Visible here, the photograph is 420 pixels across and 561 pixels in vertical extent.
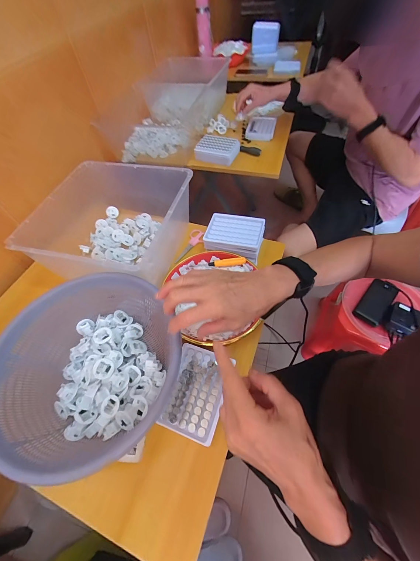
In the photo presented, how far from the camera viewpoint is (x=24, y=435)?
33.9cm

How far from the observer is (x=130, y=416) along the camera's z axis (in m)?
0.361

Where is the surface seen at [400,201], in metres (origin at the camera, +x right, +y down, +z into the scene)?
(0.619, -0.256, 0.775)

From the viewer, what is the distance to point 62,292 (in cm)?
42.6

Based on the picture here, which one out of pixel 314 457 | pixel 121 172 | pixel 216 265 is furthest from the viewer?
pixel 121 172

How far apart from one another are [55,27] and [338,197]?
89.0 centimetres

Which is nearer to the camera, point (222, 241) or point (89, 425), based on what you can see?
point (89, 425)

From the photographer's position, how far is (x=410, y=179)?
2.125 ft

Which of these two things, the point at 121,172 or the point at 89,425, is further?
the point at 121,172

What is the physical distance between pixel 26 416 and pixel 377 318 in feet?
2.718

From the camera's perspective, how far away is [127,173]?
596 mm

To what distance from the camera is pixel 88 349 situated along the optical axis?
44.5 centimetres

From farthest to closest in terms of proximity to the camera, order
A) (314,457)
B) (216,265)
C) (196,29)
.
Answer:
(196,29)
(216,265)
(314,457)

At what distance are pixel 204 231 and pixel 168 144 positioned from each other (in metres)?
0.424

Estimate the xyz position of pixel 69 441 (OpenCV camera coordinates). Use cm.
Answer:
(-21.3, 24.3, 36.2)

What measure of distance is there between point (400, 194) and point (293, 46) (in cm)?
100.0

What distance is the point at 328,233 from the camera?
85.4 centimetres

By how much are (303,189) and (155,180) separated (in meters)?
0.937

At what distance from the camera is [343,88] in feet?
2.138

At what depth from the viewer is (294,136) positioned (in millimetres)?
1094

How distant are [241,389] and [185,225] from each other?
51.8cm

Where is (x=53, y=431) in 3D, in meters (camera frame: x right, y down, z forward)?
(-0.245, 0.236, 0.373)
